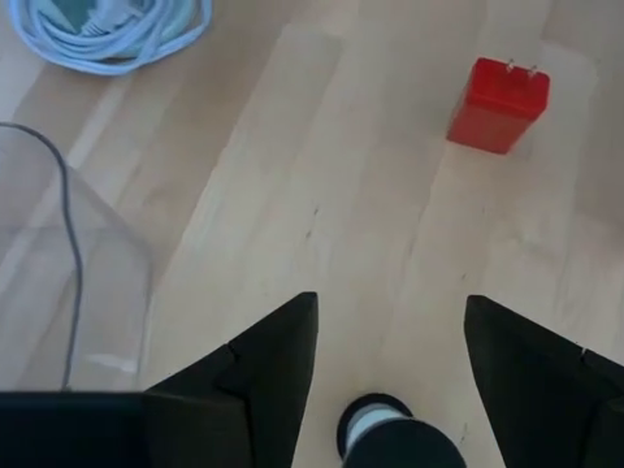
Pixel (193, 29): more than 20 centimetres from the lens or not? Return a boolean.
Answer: true
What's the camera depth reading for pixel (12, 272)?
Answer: 27.0 centimetres
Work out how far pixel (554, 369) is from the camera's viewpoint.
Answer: 6.3 centimetres
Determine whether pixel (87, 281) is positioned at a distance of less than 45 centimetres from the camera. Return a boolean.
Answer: true
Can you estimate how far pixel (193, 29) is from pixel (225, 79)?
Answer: 4.7 centimetres
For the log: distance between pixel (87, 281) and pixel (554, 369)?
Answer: 26.7 centimetres
